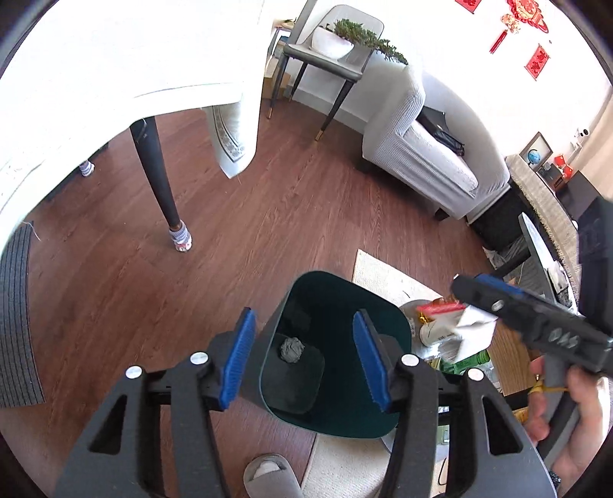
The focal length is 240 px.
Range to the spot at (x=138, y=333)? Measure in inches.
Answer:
16.4 in
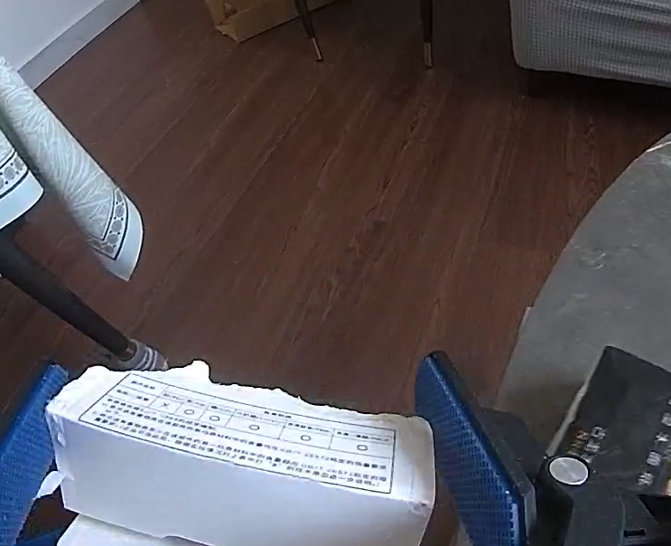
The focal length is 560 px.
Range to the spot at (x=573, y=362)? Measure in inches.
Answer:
7.3 in
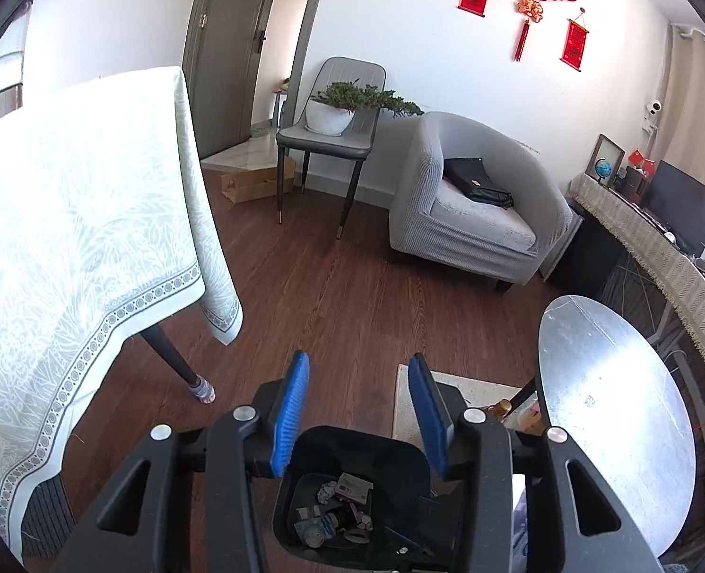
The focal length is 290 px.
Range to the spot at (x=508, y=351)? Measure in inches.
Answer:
39.6 in
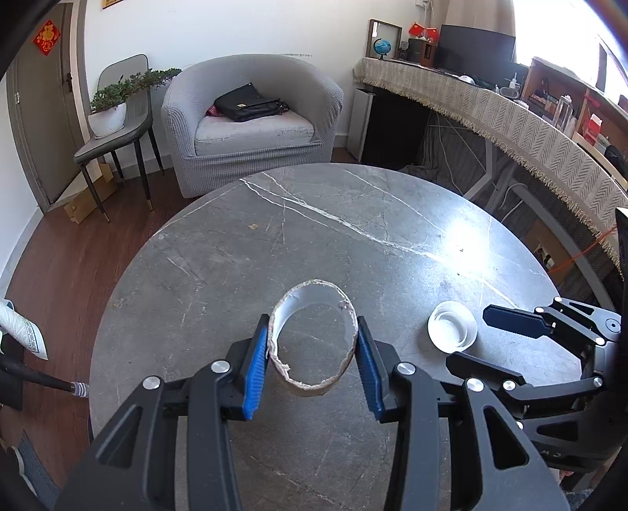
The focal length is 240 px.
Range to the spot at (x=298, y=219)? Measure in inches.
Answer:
8.9 in
